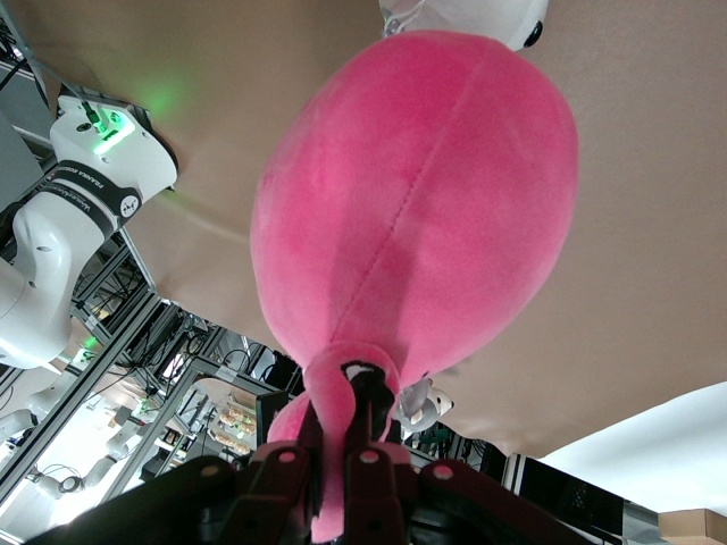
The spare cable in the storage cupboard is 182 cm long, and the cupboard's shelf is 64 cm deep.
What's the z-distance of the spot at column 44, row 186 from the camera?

66 cm.

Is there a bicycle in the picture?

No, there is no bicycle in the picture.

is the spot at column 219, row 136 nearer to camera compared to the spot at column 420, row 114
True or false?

False.

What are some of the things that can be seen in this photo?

A plush object, a dark gripper, white robot arms, metal framing, cables and a cardboard box are in view.

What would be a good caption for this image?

A robot gripper holds up a soft plush toy in a robotics lab.

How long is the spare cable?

182 cm

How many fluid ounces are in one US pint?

One US pint contains 16 US fluid ounces.

